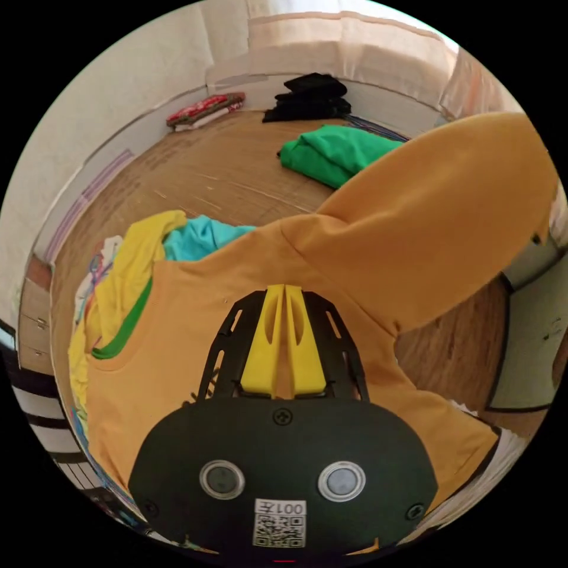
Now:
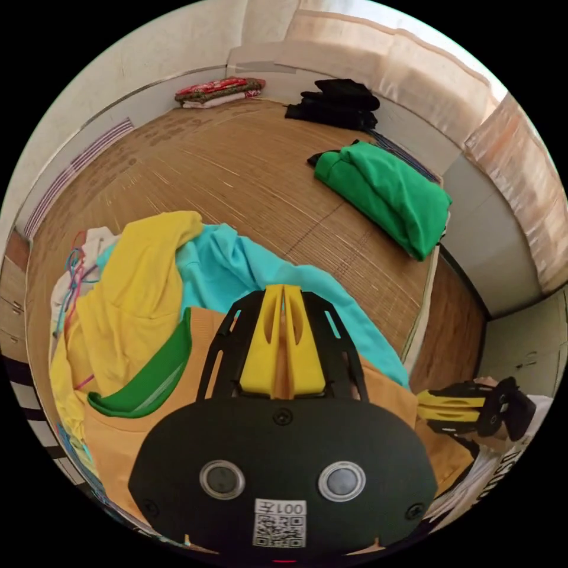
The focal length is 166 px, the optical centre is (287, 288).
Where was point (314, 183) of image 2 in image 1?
[282, 171]
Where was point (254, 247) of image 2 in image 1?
[219, 224]
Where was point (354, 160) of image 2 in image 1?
[307, 140]
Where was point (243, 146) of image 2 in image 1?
[224, 156]
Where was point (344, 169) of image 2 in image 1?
[301, 151]
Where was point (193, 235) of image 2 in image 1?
[177, 226]
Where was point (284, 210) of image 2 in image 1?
[252, 197]
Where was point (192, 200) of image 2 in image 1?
[183, 205]
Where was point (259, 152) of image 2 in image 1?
[237, 157]
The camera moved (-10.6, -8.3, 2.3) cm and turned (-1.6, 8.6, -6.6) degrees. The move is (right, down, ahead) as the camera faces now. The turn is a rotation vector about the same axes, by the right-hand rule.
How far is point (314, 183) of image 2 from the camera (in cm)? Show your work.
In image 1: (282, 171)
Lens distortion: too large to triangulate
Depth ≈ 37.3 cm
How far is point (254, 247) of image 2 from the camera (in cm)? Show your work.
In image 1: (219, 224)
Lens distortion: too large to triangulate
Depth ≈ 23.8 cm
